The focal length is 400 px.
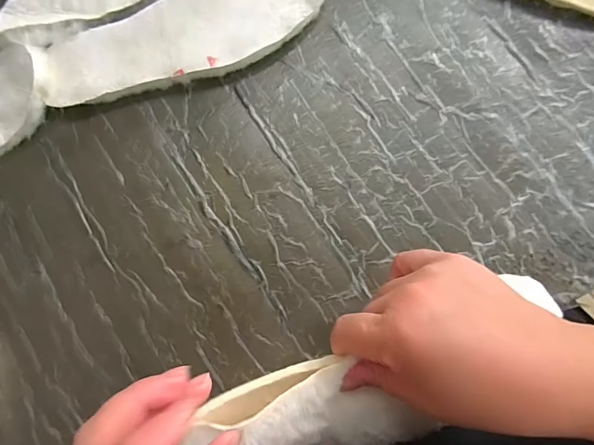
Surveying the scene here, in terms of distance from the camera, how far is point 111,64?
0.350m

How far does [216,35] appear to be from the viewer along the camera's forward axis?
1.150 feet

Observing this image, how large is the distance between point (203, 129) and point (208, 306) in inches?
6.29

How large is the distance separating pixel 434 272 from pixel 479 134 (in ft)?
0.573

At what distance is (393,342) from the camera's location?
0.202m

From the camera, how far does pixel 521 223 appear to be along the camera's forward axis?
0.340 m

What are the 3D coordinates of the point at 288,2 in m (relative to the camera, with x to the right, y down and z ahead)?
(-0.010, -0.190, 0.354)

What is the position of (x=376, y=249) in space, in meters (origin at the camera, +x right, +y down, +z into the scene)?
(0.063, 0.023, 0.339)

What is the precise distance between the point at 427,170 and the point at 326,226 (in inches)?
3.68

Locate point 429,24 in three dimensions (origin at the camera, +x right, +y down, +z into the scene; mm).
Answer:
(108, -168, 367)

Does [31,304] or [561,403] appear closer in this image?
[561,403]

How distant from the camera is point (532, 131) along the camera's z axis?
1.153ft

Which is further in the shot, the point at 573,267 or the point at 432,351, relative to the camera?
the point at 573,267

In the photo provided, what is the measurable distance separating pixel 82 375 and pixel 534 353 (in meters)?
0.332

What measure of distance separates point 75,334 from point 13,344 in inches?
2.49

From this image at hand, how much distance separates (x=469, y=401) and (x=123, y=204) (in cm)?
29.9

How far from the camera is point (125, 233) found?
1.119 feet

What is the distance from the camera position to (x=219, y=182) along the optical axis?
13.78 inches

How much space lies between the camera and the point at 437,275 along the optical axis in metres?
0.223

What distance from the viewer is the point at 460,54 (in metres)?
0.361

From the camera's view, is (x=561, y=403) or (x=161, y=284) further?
(x=161, y=284)
